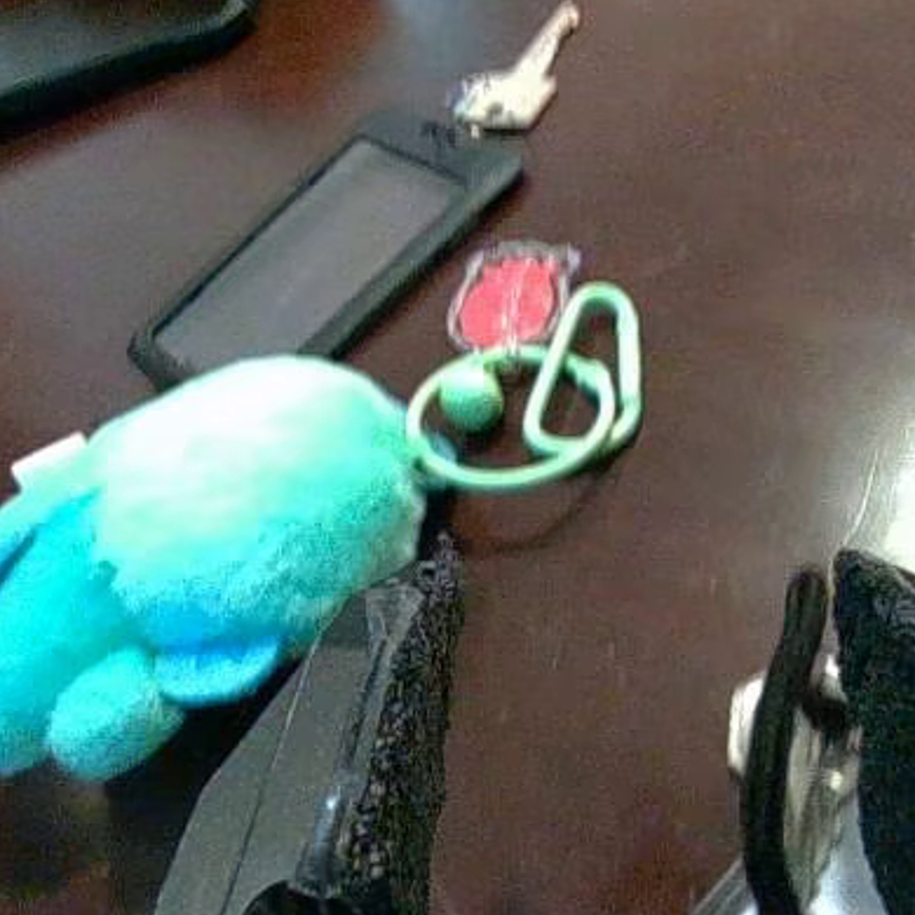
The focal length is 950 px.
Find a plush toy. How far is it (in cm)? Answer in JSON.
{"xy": [179, 557], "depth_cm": 16.6}
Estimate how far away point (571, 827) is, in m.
0.156
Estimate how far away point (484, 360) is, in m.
0.238
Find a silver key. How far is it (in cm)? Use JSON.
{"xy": [498, 99], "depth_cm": 33.6}
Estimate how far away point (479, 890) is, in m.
0.154
